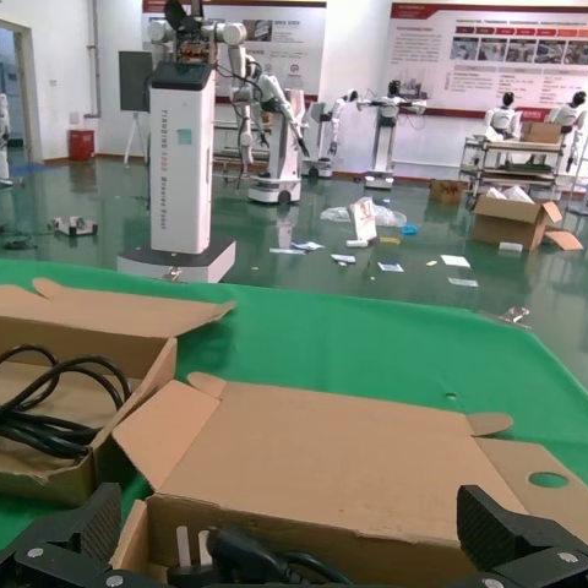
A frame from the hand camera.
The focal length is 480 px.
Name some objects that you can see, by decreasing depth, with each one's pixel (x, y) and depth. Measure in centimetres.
red bin: [81, 142], 700.2 cm
white humanoid robot: [320, 167], 672.3 cm
white humanoid robot: [380, 177], 653.5 cm
red white wall poster: [286, 37], 643.4 cm
metal cart: [480, 154], 575.7 cm
white humanoid robot: [281, 183], 567.6 cm
white mobile robot: [505, 120], 567.5 cm
white humanoid robot: [571, 116], 543.0 cm
clear plastic bag: [384, 216], 498.9 cm
open cardboard box: [496, 221], 439.4 cm
white mobile robot: [181, 246], 269.4 cm

